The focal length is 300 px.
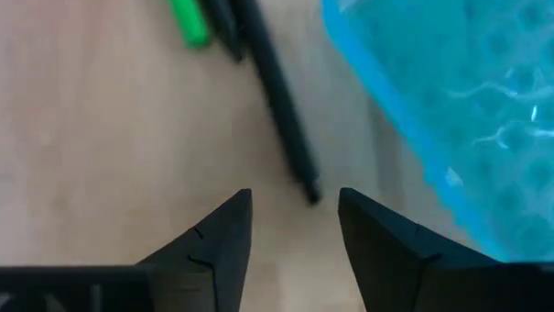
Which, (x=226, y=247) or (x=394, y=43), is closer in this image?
(x=226, y=247)

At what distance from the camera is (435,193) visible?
12.0 centimetres

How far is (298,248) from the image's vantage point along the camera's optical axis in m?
0.12

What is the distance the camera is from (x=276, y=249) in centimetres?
11.7

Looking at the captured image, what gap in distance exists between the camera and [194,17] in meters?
0.11

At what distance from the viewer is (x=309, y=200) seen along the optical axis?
0.385 ft

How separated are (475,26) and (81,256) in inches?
7.00

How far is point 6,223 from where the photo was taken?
111 mm

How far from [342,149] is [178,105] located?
0.215 feet

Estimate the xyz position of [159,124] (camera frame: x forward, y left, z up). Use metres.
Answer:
(0.114, 0.045, 0.012)

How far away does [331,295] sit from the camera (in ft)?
0.39

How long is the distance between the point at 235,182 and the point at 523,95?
0.12 metres

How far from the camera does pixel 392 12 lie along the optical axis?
0.12m

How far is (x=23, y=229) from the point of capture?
0.11 m

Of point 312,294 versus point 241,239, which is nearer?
point 241,239

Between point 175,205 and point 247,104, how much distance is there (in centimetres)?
4.8

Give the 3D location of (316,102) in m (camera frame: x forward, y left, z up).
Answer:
(0.117, -0.015, 0.021)

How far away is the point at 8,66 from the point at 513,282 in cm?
15.9

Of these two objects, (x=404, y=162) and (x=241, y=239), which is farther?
(x=404, y=162)

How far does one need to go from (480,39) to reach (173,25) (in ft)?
0.39

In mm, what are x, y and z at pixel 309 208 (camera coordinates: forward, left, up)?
(118, -13, -21)
